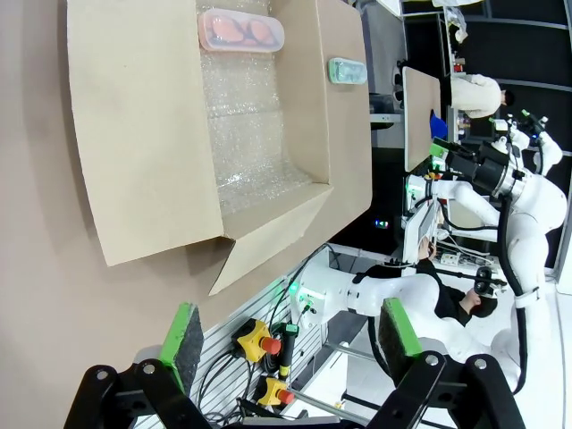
Given point (508,399) and point (226,130), the farther one from the lens is point (226,130).
Given point (58,409) and the pink case at (242,29), the farther one from the lens is the pink case at (242,29).
Given point (416,101) and point (145,311), the farther one from the lens is point (416,101).
Given point (406,118) and point (365,206), the farther one from the lens is point (406,118).
From the pink case at (242,29) to point (58,409) it is 558 mm.
